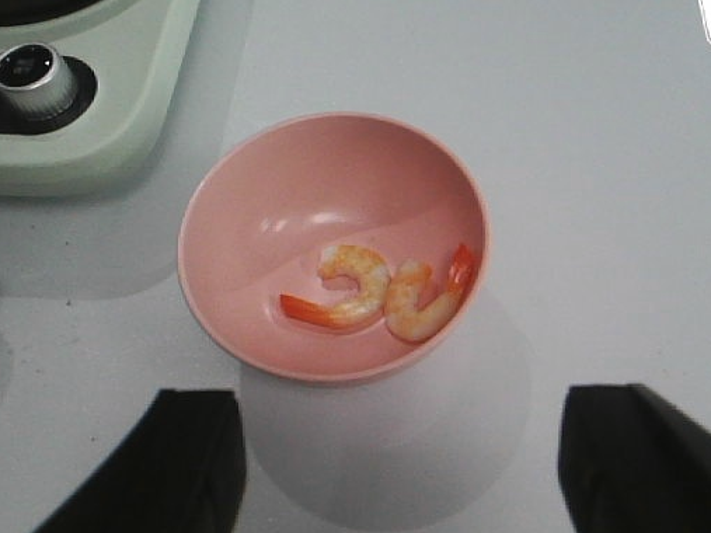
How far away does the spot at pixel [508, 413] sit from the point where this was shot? ~31.6 centimeters
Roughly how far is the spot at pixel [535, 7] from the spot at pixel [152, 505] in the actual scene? ~42.8 centimeters
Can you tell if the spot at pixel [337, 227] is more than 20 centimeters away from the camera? Yep
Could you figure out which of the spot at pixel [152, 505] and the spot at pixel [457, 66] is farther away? The spot at pixel [457, 66]
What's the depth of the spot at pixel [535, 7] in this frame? ~43.8 centimeters
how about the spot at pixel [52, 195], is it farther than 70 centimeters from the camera Nope
